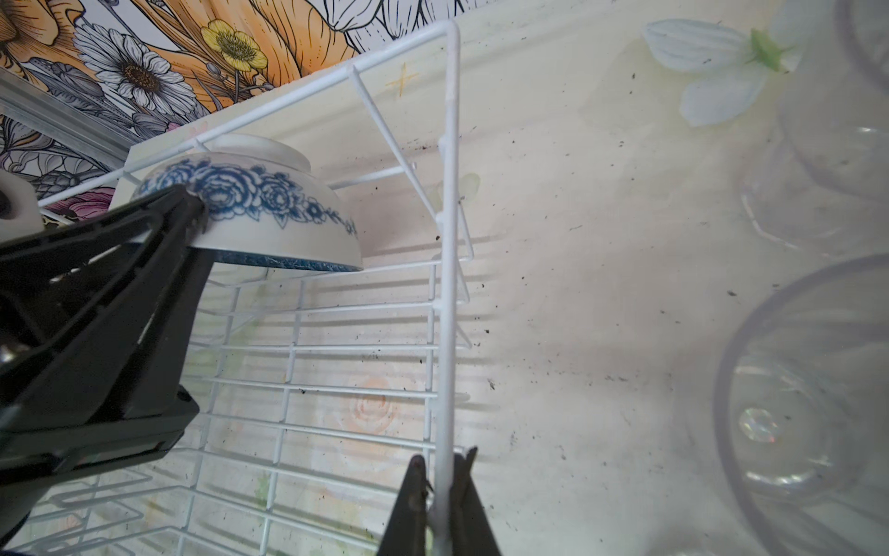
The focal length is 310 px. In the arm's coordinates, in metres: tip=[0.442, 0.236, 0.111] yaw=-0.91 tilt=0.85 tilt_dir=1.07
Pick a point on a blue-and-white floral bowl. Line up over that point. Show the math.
Blue-and-white floral bowl: at (282, 223)
Where the gripper would land: (503, 436)
Offset right in the image: about -0.061 m
Offset up in the image: about 0.086 m
Image right, in the arm's axes = (cos(yaw), sin(yaw)) = (cos(-0.91), sin(-0.91)) = (0.614, -0.790)
Image up, in the arm's axes = (-sin(yaw), cos(yaw)) = (0.790, 0.614)
Move = offset right * image right + offset up * image up = -0.061 * (0.614, -0.790) + 0.086 * (0.790, 0.614) = (0.030, 0.101) m
New position = tip + move = (0.442, 0.236) + (0.030, 0.101) = (0.472, 0.337) m
Distance to move = sqrt(0.030^2 + 0.101^2) = 0.105 m
Lined up already (within 0.02 m)? 0.105 >= 0.02, so no
